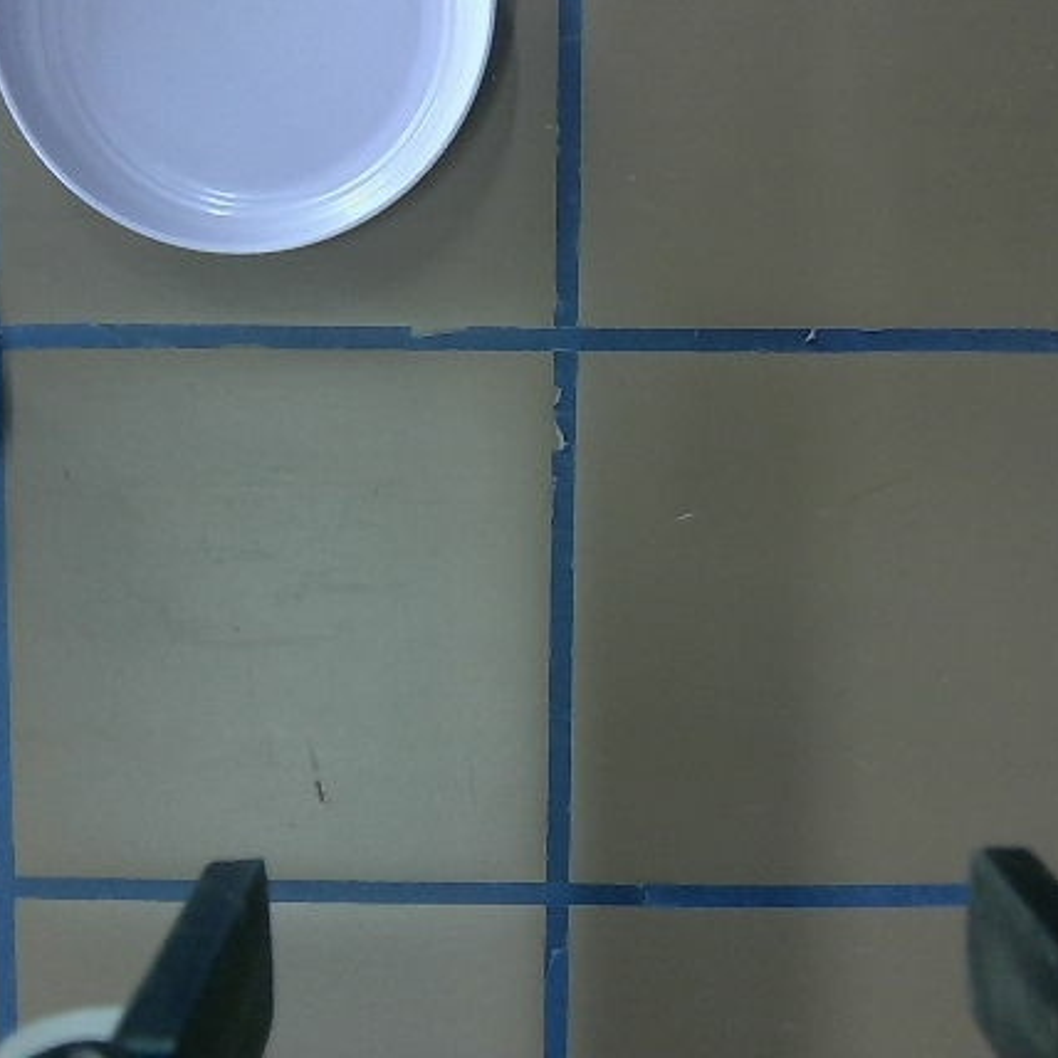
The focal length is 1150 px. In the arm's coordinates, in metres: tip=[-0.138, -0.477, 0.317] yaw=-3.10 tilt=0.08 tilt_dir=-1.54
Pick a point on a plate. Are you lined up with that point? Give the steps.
Plate: pixel (238, 58)
Where the gripper would land: (559, 577)
Offset right in the image: about -0.126 m
Offset up in the image: about 0.216 m
Image right, in the arm's axes = (cos(yaw), sin(yaw)) = (cos(-3.10), sin(-3.10)) = (-0.999, -0.042)
Image up, in the arm's axes = (-sin(yaw), cos(yaw)) = (0.042, -0.999)
Move = offset right * image right + offset up * image up = -0.126 * (-0.999, -0.042) + 0.216 * (0.042, -0.999) = (0.135, -0.210) m
New position = tip + move = (-0.138, -0.477) + (0.135, -0.210) = (-0.003, -0.687) m
Length of the move = sqrt(0.135^2 + (-0.210)^2) = 0.250 m
Lined up (within 0.02 m)? 0.250 >= 0.02, so no
